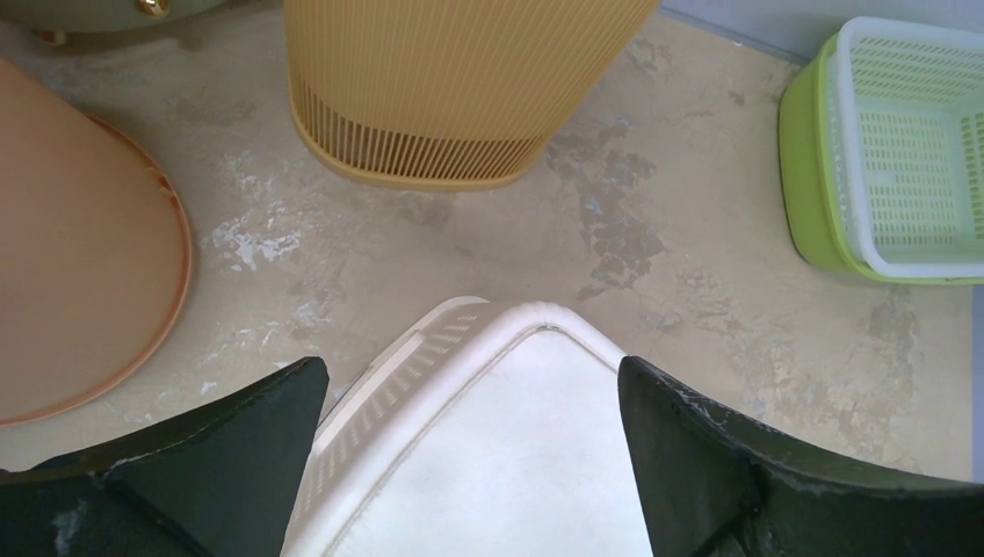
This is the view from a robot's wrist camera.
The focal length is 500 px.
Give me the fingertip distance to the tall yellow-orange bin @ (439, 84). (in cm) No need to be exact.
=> Looks like 21 centimetres.
